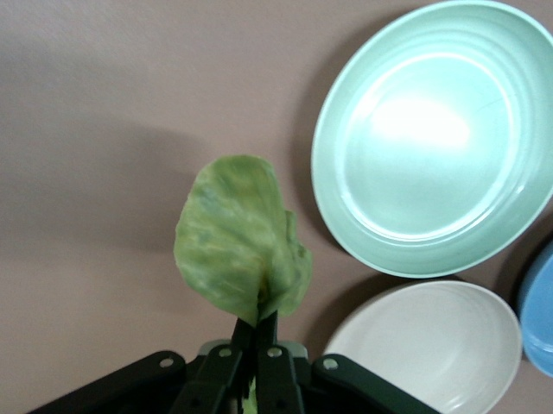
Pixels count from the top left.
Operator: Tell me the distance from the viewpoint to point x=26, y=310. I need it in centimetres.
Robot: Depth: 27 cm.
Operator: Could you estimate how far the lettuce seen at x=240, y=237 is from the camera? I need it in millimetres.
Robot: Roughly 129 mm from the viewpoint.
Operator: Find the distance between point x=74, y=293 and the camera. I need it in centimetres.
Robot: The camera is 27 cm from point x=74, y=293.
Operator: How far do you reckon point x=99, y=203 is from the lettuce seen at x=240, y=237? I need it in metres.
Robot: They're about 0.17 m apart.
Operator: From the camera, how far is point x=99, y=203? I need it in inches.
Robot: Roughly 10 in.
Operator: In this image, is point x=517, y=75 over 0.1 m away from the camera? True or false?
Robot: True
